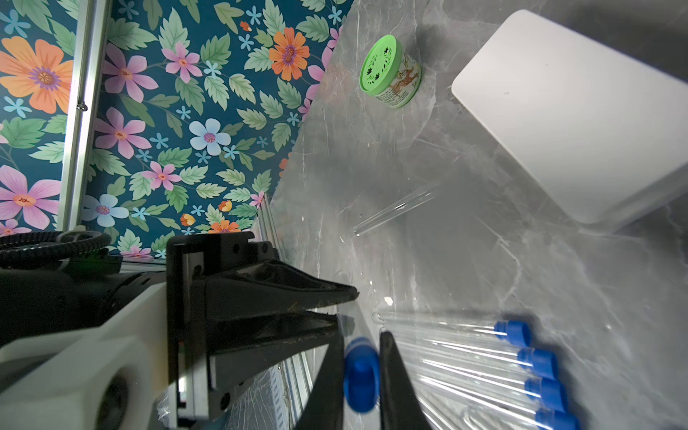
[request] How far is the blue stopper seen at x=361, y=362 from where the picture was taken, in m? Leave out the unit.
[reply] 0.090
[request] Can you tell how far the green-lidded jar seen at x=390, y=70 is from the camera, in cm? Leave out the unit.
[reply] 28.1
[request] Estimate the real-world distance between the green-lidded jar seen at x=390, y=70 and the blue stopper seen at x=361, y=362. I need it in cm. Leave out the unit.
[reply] 28.3
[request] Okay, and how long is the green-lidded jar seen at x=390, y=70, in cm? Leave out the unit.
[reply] 8.0
